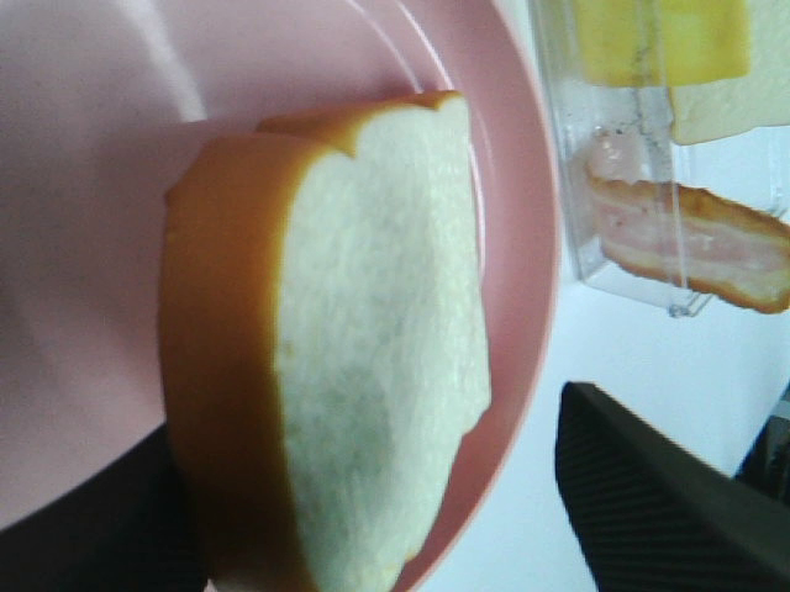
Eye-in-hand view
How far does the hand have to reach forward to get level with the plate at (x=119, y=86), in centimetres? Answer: 4 cm forward.
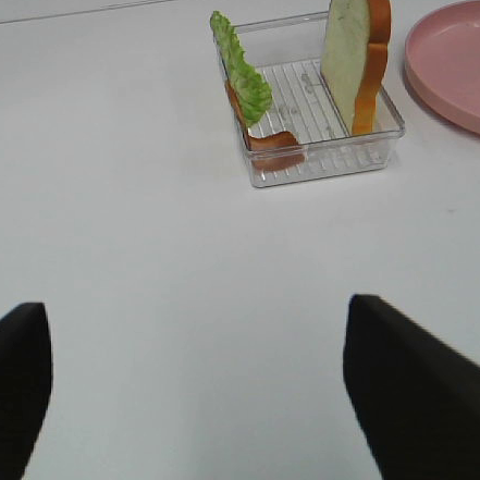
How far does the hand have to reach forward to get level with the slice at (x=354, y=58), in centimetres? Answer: 38 cm forward.
